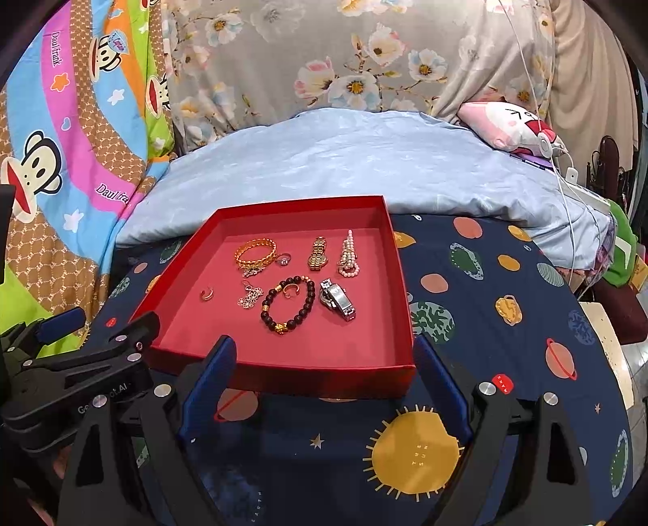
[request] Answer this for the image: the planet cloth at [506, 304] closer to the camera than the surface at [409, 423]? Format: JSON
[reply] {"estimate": false}
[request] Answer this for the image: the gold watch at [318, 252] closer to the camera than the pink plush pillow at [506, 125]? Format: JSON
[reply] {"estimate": true}
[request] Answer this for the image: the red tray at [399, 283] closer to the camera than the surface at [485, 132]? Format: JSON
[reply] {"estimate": true}
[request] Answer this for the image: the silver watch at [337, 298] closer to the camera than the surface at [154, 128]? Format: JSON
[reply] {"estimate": true}
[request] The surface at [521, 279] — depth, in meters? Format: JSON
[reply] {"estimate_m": 0.237}
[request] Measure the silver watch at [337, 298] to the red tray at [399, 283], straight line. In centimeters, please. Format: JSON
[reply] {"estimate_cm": 5.8}
